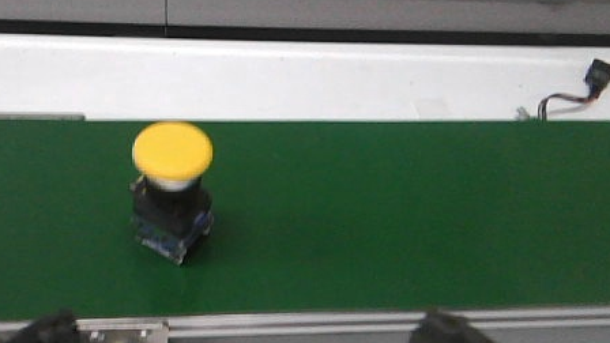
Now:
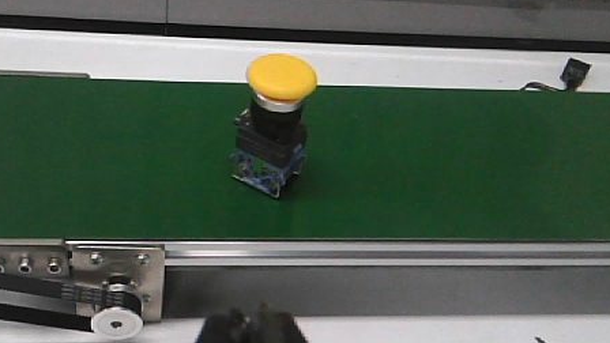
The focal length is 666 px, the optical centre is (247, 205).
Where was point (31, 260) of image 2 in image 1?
hidden
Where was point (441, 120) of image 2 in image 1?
[458, 159]
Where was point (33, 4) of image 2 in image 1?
[25, 10]
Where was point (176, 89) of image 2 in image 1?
hidden
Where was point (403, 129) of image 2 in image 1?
[417, 172]
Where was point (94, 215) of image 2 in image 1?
[92, 289]
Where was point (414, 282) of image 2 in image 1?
hidden
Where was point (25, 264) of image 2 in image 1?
out of view
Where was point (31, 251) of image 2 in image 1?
hidden
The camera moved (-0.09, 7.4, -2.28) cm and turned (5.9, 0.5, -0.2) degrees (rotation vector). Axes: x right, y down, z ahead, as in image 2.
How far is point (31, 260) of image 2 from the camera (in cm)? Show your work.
Match in image 1: hidden, so can't triangulate
Depth by eye ≈ 35.0 cm
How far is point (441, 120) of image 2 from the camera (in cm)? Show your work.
Match in image 1: (458, 159)
Lens distortion: small
Without the rotation = (458, 159) rotated by (-5.9, -0.5, 0.2) degrees = (451, 228)
Disparity in y = 228 - 120 = 108 px
Pixels from centre = 228 - 205 = 23 px
Depth = (focal length * move down - pixels from centre * move ahead) / disparity = (666 * 7.4 - 23 * (-2.28)) / 108 = (4928.4 - (-52.44)) / 108 = 4980.84 / 108 = 46.1 cm
